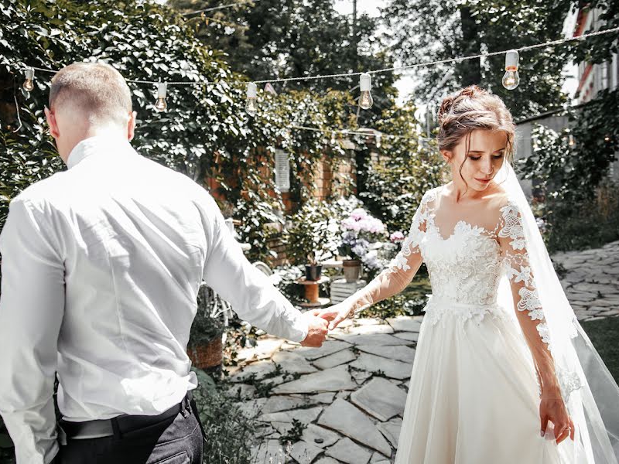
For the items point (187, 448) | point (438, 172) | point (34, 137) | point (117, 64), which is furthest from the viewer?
point (438, 172)

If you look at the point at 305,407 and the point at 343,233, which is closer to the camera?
the point at 305,407

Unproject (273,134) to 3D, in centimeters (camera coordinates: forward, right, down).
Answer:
(698, -52, -140)

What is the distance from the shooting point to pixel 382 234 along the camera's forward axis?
26.7ft

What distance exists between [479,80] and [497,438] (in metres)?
14.6

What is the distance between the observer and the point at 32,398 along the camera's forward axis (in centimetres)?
123

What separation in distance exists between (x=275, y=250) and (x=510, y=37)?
1058 centimetres

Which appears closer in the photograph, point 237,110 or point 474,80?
point 237,110

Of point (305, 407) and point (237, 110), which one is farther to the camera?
point (237, 110)

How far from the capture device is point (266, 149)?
275 inches

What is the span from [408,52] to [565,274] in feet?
38.3

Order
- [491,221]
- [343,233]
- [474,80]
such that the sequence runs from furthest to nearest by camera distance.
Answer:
[474,80], [343,233], [491,221]

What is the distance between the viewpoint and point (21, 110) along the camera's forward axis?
3.82 m

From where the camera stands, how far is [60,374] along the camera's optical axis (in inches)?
51.8

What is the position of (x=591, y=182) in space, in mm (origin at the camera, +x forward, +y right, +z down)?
(7773, 4606, -802)

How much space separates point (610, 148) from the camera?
24.3 ft

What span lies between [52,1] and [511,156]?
395cm

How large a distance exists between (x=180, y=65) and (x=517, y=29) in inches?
228

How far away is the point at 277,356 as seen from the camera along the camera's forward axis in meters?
4.99

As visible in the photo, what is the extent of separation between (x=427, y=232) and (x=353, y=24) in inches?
663

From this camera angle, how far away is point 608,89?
738cm

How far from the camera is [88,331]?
126 centimetres

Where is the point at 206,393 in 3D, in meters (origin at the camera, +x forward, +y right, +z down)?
(3.24, -0.69, 1.08)
